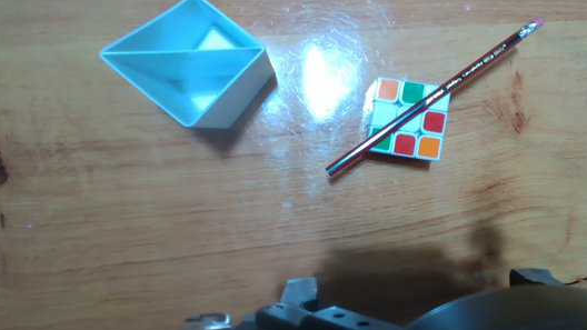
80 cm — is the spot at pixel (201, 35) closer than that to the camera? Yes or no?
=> Yes.
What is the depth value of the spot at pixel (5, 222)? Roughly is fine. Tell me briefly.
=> About 44 cm.
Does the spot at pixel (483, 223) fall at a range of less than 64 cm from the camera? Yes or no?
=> Yes.
